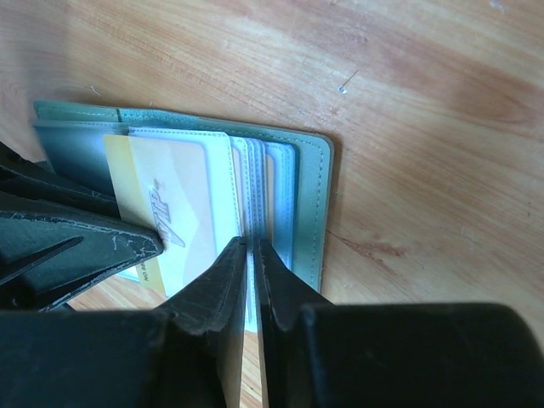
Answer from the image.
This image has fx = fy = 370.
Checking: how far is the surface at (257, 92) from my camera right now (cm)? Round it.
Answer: 14 cm or so.
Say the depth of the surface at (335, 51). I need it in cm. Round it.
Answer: That's 12 cm.
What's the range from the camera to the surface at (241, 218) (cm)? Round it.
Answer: Around 15 cm.
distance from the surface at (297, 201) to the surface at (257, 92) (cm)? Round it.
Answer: They're about 4 cm apart.
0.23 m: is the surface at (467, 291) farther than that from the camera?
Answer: no
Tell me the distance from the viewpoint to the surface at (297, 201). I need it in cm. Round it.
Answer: Maybe 14 cm.
